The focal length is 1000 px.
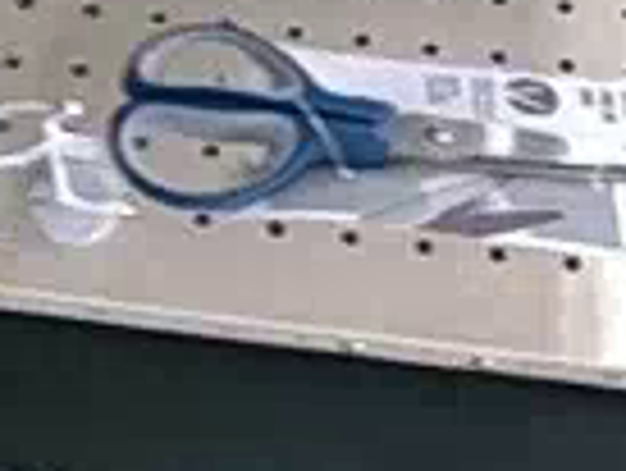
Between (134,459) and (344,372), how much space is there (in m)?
0.090

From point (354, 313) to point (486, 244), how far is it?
60 mm

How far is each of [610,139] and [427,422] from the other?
0.144m

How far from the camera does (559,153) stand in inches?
12.59

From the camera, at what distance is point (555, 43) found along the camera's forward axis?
430 millimetres

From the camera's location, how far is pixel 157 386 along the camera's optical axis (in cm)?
40.3

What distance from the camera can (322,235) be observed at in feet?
1.289

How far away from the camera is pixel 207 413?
403mm

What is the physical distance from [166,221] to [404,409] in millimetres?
121

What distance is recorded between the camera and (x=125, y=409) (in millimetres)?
399

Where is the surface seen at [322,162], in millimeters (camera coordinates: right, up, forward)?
(2, 23, 310)

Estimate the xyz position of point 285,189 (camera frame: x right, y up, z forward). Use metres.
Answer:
(-0.009, 0.014, 0.305)

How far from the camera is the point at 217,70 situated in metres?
0.329

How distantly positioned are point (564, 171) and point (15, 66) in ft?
0.738

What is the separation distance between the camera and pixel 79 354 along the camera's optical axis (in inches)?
15.82

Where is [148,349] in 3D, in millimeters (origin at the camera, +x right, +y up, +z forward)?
(-67, -45, 406)

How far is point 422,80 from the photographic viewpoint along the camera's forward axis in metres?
0.337

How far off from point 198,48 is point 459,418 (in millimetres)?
184
